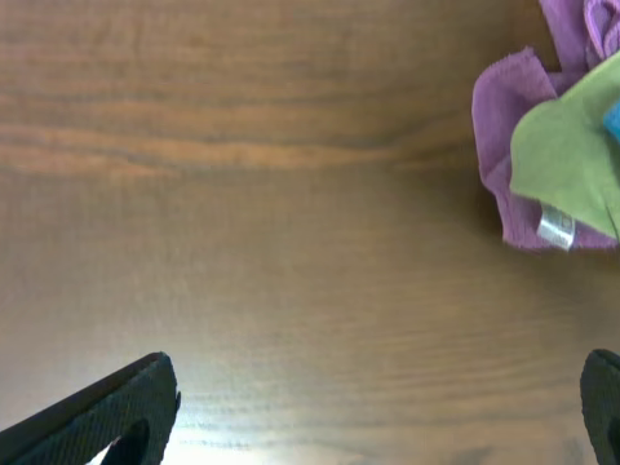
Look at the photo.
<question>A vertical line starts at the photo's centre and slides sideways. To reach a side edge without ever crossing the green cloth located at (x=570, y=175), which way should it slide, right or left?
Options: right | left</question>
<answer>left</answer>
<question>To tow the green cloth located at (x=570, y=175) closer to the centre of the photo, which side of it should the rope be tied to, right or left?
Options: left | right</question>
<answer>left</answer>
